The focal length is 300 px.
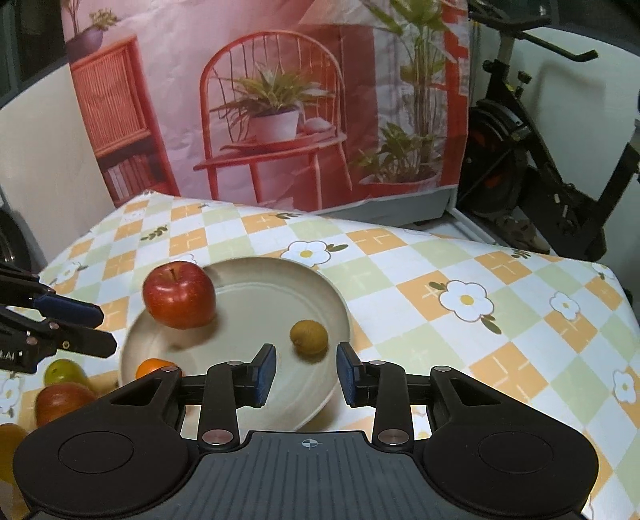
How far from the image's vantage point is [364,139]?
874mm

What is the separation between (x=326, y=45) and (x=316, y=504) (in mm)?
928

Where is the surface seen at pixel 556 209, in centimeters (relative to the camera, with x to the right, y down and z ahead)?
(83.8, -23.5, 71.8)

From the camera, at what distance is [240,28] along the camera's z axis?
22.03 inches

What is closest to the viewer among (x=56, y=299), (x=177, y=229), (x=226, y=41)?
(x=56, y=299)

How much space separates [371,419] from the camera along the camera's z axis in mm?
190

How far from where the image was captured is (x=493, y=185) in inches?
38.54

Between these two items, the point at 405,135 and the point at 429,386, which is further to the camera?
the point at 405,135

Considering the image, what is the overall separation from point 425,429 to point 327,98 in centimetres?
86.4

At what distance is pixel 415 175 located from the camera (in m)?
1.005

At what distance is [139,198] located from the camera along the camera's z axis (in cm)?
57.4

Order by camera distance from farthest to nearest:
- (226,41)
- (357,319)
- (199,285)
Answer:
(226,41) → (357,319) → (199,285)

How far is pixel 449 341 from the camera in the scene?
0.228m

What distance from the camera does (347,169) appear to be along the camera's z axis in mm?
923

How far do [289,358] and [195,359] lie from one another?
8.4 centimetres

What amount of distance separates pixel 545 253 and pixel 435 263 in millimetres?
1106

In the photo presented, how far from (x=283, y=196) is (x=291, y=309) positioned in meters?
0.719

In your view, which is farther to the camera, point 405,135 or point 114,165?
point 405,135

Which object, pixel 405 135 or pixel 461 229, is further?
pixel 461 229

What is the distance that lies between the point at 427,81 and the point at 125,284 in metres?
1.026

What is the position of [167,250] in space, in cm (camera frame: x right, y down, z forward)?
(-19.5, -4.2, 38.7)

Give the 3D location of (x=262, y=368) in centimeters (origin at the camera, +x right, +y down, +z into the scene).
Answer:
(-1.7, 3.4, 11.0)

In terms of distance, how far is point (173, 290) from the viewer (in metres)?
0.228
